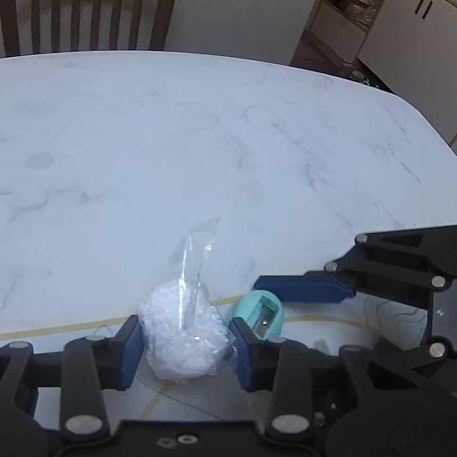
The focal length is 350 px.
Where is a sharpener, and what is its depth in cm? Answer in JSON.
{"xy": [260, 308], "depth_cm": 19.0}
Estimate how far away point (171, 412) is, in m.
0.17
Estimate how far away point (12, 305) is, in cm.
17.8
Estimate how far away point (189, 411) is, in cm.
16.8
